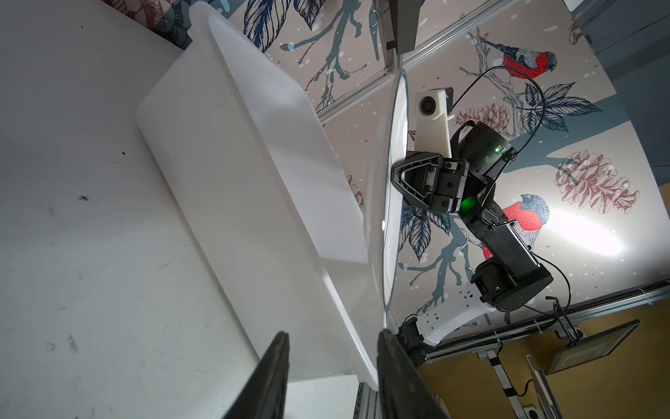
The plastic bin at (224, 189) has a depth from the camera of 25 centimeters.
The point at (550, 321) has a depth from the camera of 82 centimeters.
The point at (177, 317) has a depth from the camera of 24 centimeters.
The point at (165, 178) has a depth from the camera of 29 centimeters.
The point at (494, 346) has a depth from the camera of 88 centimeters.
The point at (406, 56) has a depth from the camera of 87 centimeters.
